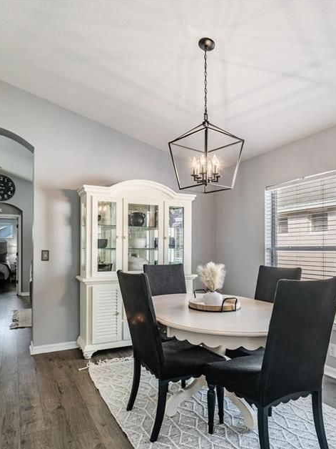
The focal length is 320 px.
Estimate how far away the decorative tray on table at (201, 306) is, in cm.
230.8
